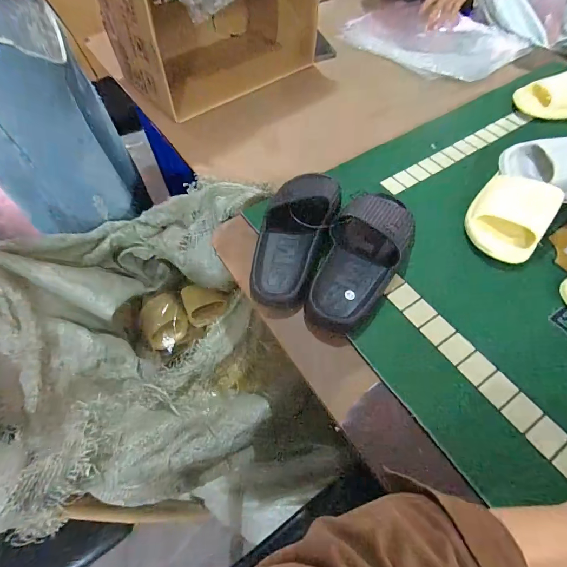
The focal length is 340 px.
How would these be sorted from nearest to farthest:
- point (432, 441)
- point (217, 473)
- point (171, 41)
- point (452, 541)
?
point (452, 541)
point (432, 441)
point (217, 473)
point (171, 41)

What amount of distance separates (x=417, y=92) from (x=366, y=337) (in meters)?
0.722

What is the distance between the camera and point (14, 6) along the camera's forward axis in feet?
1.867

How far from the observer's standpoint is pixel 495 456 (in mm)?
359

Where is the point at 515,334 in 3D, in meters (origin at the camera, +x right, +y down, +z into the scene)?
(0.335, 0.073, 0.494)

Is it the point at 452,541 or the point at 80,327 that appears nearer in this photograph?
the point at 452,541

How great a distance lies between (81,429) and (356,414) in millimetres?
319

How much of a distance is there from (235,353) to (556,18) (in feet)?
4.569

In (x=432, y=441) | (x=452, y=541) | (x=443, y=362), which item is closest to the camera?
(x=452, y=541)

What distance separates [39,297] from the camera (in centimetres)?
59.0

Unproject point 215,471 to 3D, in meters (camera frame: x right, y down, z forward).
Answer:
(-0.097, 0.267, 0.487)

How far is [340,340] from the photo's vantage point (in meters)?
0.443

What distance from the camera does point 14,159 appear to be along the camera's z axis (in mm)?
662

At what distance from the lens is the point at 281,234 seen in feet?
1.671

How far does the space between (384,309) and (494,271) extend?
20.1cm

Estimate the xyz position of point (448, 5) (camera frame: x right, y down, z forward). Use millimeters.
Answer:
(477, -806, 992)

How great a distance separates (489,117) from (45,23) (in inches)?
36.76

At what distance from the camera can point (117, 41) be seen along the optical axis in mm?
817

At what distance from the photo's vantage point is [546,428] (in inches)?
14.96

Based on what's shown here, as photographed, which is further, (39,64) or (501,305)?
(39,64)

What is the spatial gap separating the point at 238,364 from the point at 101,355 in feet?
0.835

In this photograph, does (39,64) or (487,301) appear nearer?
(487,301)

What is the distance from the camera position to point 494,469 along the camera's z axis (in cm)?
35.4
